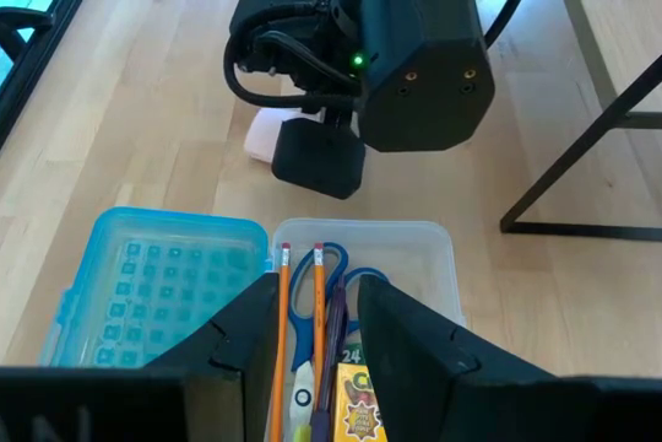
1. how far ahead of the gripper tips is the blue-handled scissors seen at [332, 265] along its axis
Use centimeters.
19.0
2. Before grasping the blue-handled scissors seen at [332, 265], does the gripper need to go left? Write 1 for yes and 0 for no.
0
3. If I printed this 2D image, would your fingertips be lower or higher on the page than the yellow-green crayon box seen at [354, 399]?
higher
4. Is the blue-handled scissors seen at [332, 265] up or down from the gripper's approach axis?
down
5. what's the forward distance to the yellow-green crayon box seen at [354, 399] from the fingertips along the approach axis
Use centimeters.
9.7
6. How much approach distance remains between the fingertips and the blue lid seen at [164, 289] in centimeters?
18.1
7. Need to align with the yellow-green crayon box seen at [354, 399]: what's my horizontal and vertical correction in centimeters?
right 3.3 / down 12.9
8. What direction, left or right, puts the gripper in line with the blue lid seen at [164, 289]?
left
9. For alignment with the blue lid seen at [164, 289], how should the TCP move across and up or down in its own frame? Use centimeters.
left 10.5 / down 9.9
